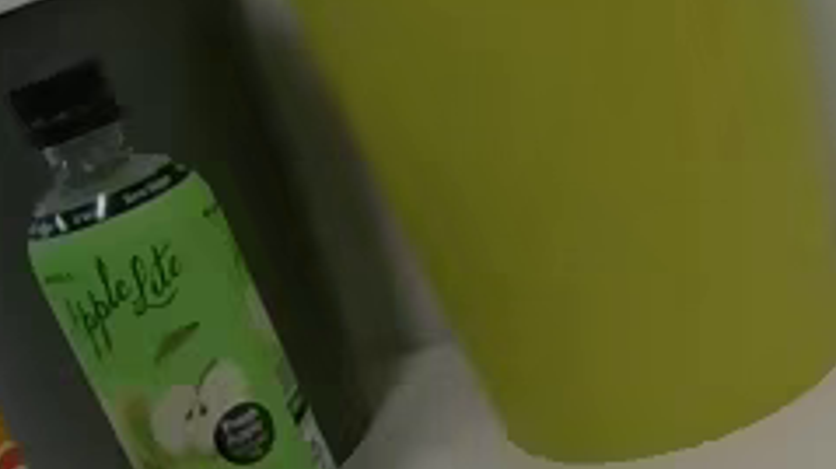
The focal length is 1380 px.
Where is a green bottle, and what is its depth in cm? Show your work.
Pixel: (148, 281)
Opposite edges: (94, 389), (263, 313)
Size in the image = √((263 − 94)² + (389 − 313)²) = 185 px
Physical size ≈ 6.0 cm
Distance from the camera = focal length × physical size ÷ size in the image = 1380 × 6.0 ÷ 185 = 44.8 cm
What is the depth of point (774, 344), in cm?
52.6
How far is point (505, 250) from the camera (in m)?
0.50
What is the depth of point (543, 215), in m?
0.48
